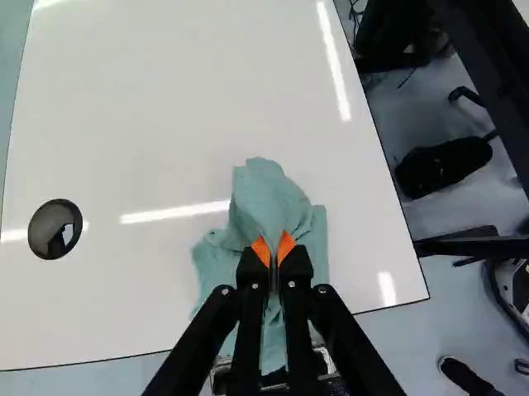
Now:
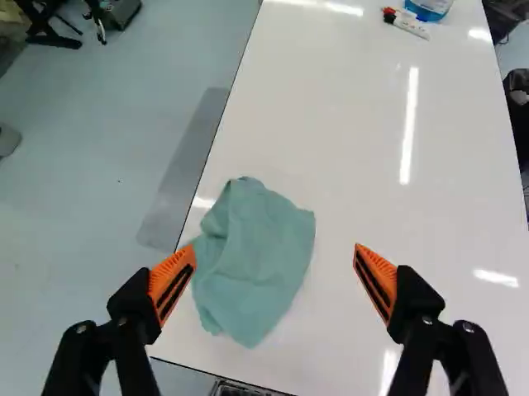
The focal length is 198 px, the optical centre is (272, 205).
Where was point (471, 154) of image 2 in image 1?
[289, 39]
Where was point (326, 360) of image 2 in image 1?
[168, 306]
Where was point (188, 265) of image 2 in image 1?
on the gripper
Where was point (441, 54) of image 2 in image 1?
out of view
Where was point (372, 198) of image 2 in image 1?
[188, 123]
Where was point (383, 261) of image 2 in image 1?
moved
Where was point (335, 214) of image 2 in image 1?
[152, 155]
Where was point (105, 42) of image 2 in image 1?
out of view
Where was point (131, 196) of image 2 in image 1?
hidden
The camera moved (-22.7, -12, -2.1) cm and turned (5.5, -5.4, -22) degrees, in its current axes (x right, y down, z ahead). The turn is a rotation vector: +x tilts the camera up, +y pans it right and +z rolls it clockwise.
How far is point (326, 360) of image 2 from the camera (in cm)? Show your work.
Same point in image 1: (168, 306)
Lens distortion: small
Corrected for the turn = (168, 306) rotated by (-5.5, 5.4, 22) degrees = (154, 281)
Disparity in x = 154 − 326 = -172 px
Pixels from centre = 154 − 272 = -118 px
Depth = (focal length × move right − pixels from centre × move ahead) ÷ disparity = (198 × (-22.7) − (-118) × (-2.1)) ÷ (-172) = (-4494.6 − 247.8) ÷ (-172) = -4742.4 ÷ (-172) = 27.6 cm
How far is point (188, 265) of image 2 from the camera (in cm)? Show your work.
Same point in image 1: it moves with the camera, so can't triangulate
Estimated depth ≈ 16.7 cm
